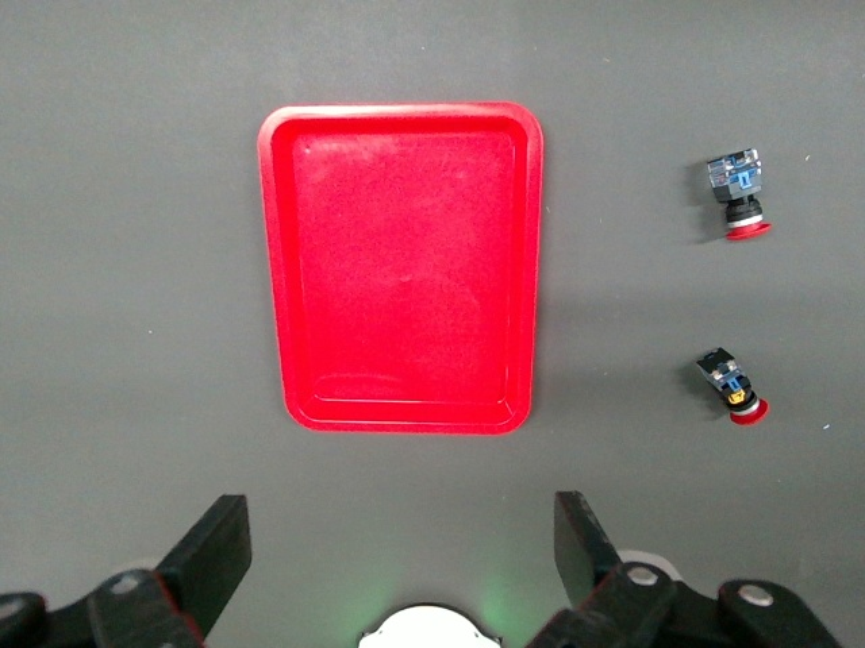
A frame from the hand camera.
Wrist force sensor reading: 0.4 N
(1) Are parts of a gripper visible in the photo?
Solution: Yes, parts of a gripper are visible.
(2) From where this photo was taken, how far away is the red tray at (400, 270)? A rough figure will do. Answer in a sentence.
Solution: The camera sees the red tray at (400, 270) at a depth of 54 centimetres.
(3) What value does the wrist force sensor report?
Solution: 0.4 N
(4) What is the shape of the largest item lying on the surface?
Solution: It is rectangular with rounded corners.
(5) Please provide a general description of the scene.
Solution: An empty red tray rests on a grey surface, and two small components that resemble push-button switches lie to its right. Dark gripper fingers are visible at the lower left and lower right, with a bright white rounded object between them at the bottom edge.
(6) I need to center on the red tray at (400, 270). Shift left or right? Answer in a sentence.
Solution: From the hand's current position, the red tray at (400, 270) is to the left.
